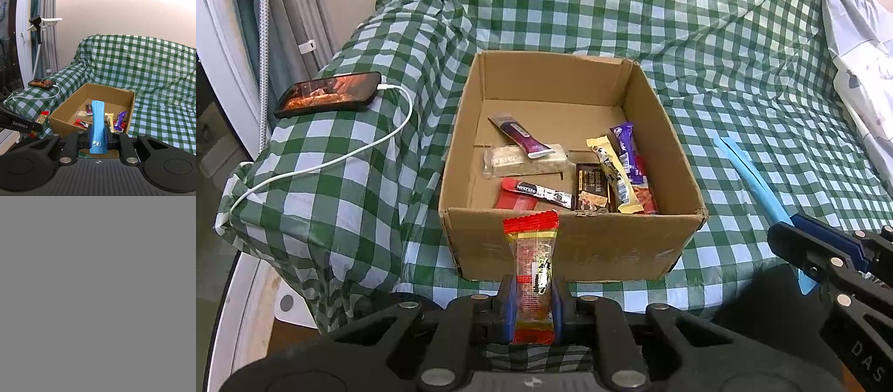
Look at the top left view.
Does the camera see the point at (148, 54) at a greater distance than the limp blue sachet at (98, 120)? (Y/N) Y.
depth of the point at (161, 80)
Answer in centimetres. Looks like 68.4 cm.
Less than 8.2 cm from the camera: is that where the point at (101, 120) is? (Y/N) N.
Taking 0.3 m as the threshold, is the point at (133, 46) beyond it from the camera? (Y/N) Y.
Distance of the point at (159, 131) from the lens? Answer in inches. About 18.3 in.
